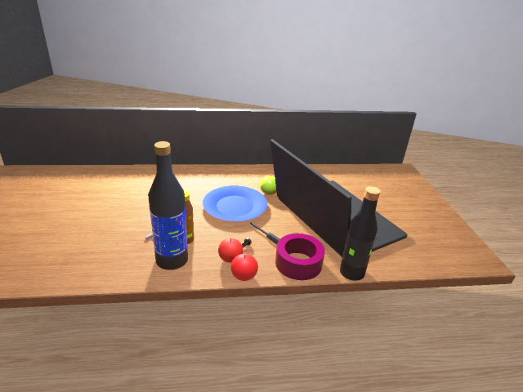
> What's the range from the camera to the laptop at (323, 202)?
Approximately 93.8 cm.
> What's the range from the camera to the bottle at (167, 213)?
Approximately 81.5 cm.
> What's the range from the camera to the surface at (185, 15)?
Approximately 363.6 cm.
